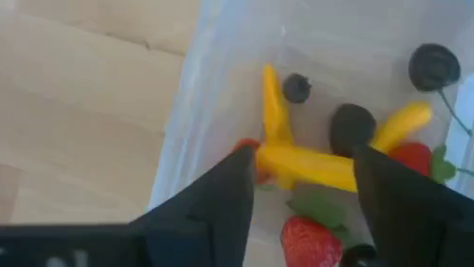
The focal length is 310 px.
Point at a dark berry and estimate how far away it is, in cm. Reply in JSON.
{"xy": [352, 122], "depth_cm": 16.5}
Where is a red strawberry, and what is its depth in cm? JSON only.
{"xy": [312, 246], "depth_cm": 15.7}
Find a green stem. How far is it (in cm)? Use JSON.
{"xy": [468, 131], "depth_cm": 17.0}
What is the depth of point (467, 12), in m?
0.171
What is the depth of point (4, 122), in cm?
19.2
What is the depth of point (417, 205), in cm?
6.9
